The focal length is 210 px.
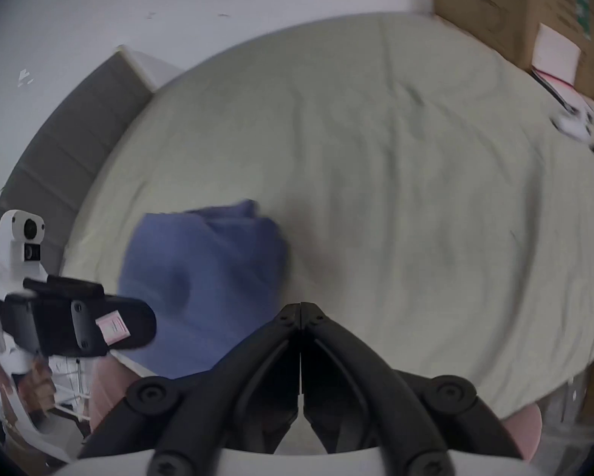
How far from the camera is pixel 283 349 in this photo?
0.243ft

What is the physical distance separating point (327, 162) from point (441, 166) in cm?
13.5

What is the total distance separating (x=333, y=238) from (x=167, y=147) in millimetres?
439

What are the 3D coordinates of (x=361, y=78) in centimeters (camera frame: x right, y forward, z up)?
(11.5, 29.6, 27.7)

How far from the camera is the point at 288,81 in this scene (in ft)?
1.181

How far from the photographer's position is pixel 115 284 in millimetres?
288

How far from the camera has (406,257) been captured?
177 millimetres

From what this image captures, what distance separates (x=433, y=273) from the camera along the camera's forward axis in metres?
0.164

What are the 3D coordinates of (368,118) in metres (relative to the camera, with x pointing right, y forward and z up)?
(0.099, 0.253, 0.162)

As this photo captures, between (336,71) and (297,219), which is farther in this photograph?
(336,71)

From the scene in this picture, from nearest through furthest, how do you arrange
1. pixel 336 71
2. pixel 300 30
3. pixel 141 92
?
pixel 336 71 < pixel 300 30 < pixel 141 92

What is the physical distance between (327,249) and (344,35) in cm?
63.1

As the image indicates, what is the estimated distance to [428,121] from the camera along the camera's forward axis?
22.2cm

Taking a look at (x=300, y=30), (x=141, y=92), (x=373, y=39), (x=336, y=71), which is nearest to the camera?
(x=336, y=71)

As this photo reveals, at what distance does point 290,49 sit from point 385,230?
60.0 cm

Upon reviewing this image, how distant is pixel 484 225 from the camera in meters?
0.159

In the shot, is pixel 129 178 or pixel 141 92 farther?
pixel 141 92

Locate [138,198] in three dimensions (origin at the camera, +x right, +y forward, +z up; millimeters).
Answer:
(-328, 362, 75)

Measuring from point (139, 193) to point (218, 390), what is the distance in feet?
1.528

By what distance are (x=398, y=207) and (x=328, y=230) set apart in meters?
0.075

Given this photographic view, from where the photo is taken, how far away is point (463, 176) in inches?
7.19

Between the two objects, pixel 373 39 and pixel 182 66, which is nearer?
pixel 373 39

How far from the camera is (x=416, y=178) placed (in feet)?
0.659
